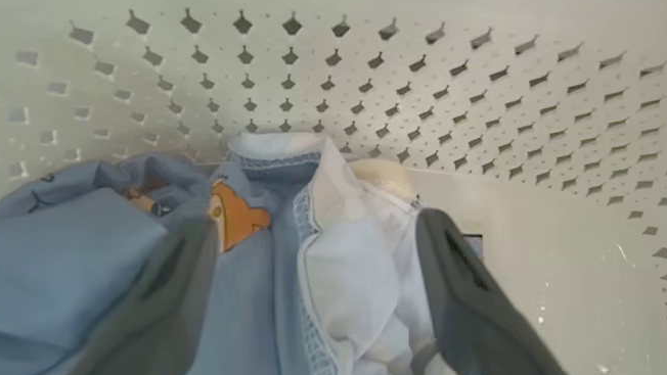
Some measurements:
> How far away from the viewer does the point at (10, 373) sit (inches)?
approx. 5.1 inches
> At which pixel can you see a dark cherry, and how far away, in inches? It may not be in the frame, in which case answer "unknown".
unknown
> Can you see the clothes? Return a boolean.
true
